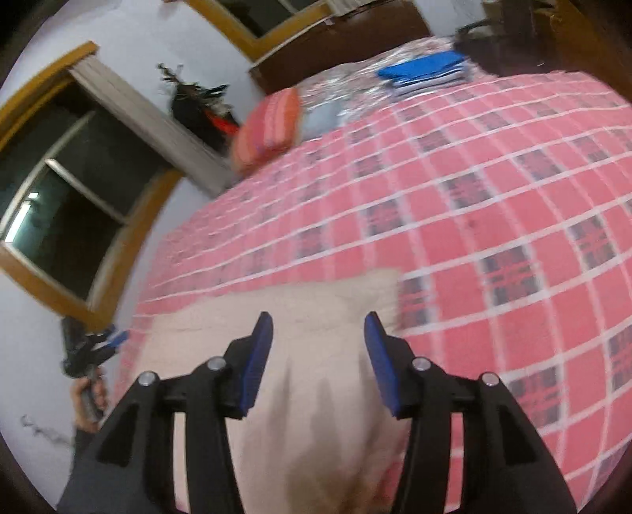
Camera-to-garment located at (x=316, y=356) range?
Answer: 222 millimeters or so.
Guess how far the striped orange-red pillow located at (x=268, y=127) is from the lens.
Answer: Its depth is about 1368 millimeters.
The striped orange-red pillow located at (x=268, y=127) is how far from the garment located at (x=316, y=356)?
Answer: Best guess: 1508 millimeters.
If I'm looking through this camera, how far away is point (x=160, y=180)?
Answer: Roughly 1846 millimeters from the viewpoint.
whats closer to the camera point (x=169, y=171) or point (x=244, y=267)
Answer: point (x=244, y=267)
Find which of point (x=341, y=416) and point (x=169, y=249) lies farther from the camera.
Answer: Point (x=169, y=249) is more distant.
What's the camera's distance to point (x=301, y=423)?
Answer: Depth: 190 millimeters.
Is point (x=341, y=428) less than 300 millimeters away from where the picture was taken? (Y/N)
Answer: Y
